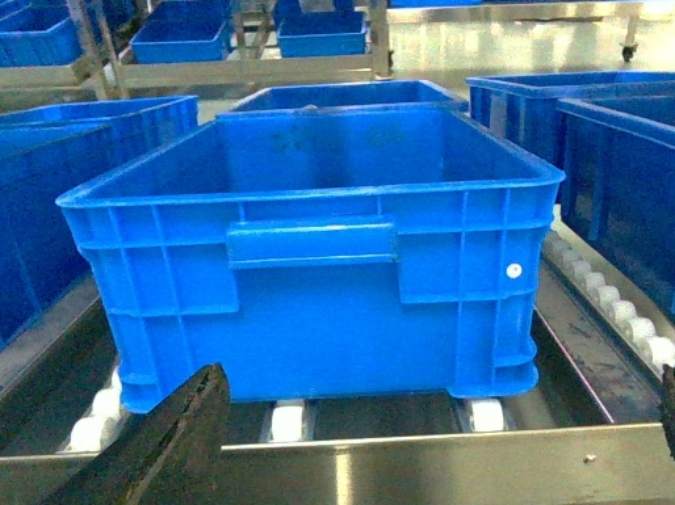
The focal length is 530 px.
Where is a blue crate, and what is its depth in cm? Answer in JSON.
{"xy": [347, 252], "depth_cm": 32.2}
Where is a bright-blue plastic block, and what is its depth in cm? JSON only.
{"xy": [11, 259], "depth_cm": 50.2}
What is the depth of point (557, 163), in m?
0.76
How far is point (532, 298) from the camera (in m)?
0.36
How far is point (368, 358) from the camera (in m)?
0.38
